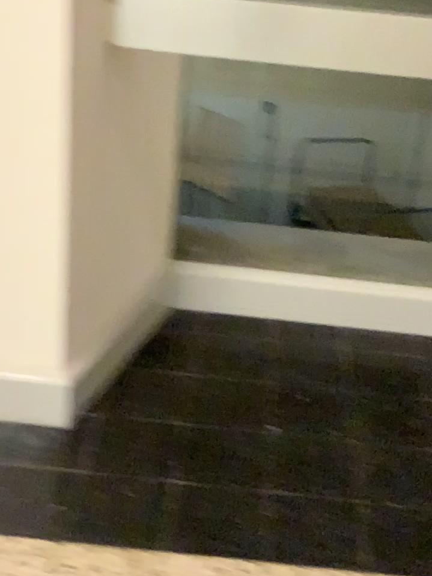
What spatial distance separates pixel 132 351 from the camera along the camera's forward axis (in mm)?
2457

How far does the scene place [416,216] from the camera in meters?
2.87

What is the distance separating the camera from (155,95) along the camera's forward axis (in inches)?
87.3

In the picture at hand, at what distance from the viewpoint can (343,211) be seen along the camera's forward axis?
285 centimetres

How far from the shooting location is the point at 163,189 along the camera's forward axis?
2.44 meters

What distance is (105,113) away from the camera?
2.07 meters

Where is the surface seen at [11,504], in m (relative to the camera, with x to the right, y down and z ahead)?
(-0.41, 0.44, 1.97)

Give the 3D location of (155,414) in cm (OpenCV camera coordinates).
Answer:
(-14, 30, 228)

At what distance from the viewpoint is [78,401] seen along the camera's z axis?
223cm

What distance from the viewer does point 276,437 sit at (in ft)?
7.34

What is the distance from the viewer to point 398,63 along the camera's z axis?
194cm

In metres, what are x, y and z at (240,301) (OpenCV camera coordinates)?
(0.07, 0.04, 2.65)
